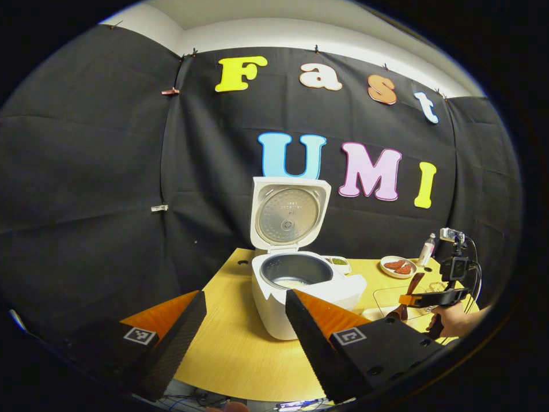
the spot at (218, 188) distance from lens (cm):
88.0
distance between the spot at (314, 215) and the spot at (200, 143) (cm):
68.4
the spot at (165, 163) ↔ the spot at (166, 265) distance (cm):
64.4
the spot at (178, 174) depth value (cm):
85.3
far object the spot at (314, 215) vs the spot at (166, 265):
spot at (166, 265)
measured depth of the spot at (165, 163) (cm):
81.1
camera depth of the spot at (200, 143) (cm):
83.0
